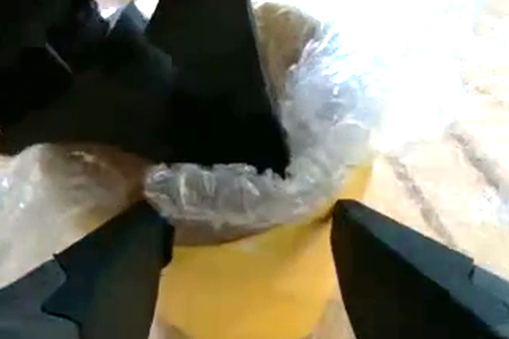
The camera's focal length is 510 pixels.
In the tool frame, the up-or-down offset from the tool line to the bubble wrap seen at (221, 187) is 1.0 cm up.
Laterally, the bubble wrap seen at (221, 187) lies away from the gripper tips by 0.6 cm to the left.
